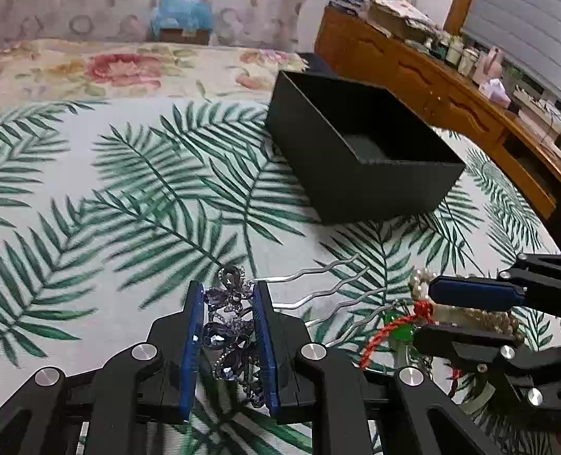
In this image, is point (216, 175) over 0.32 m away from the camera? no
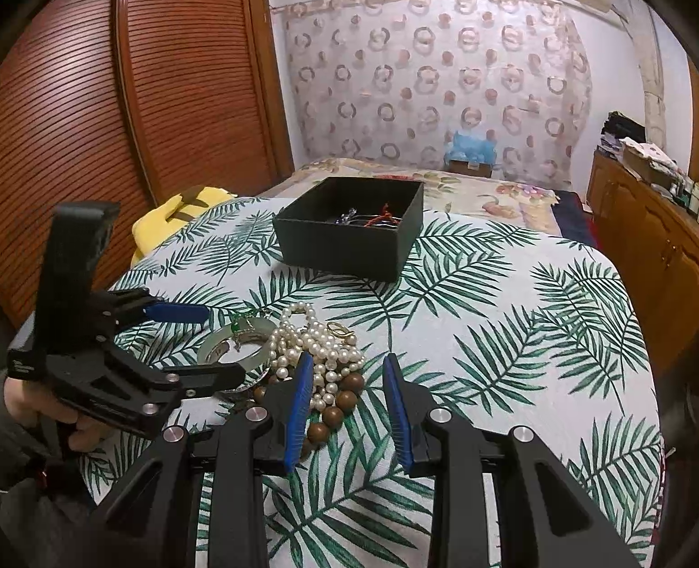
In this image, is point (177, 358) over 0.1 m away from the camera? yes
